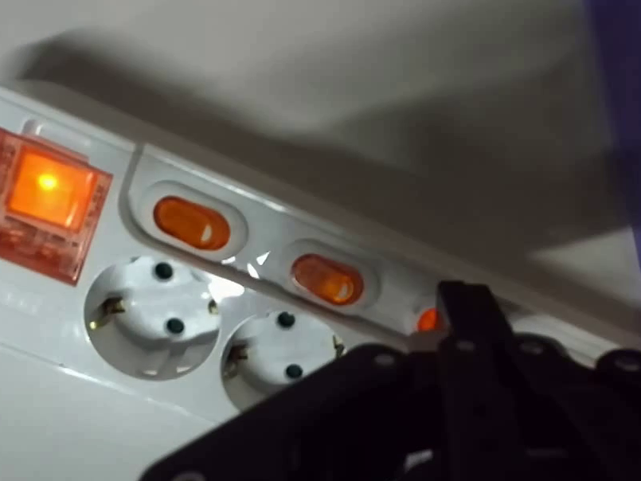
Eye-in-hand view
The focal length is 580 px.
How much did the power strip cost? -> Can't tell from the photo.
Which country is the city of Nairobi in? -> Nairobi is in Kenya.
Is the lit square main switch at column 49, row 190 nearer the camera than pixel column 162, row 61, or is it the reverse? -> The lit square main switch at column 49, row 190.
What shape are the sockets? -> The sockets are round.
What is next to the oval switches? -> Round power sockets.
